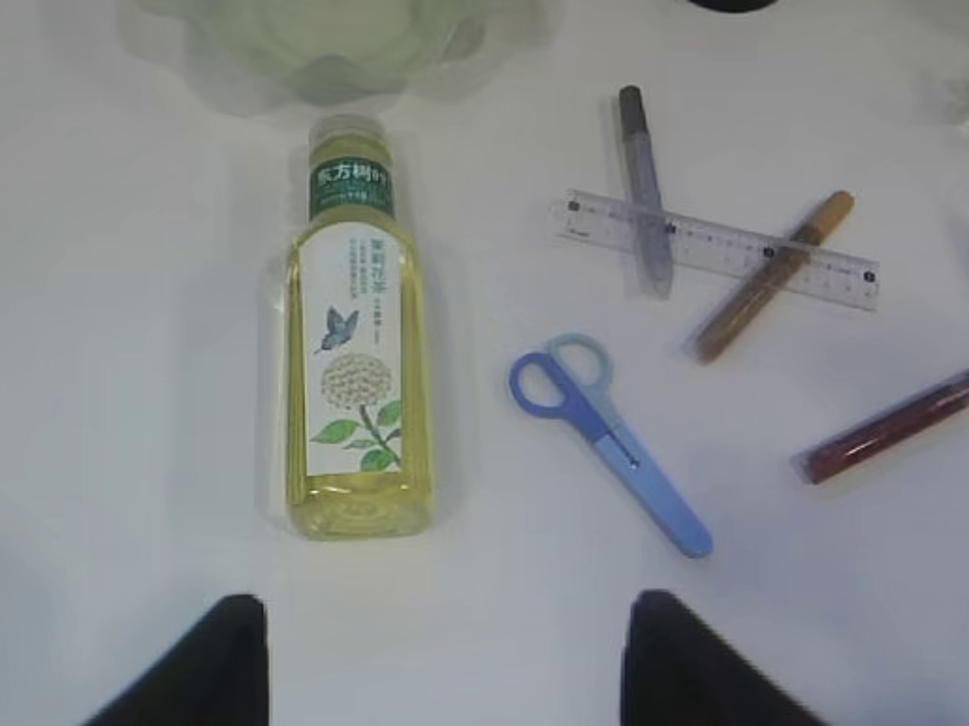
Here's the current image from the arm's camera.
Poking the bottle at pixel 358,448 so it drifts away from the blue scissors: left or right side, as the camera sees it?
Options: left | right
right
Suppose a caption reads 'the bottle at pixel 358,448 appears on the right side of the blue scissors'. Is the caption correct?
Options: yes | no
no
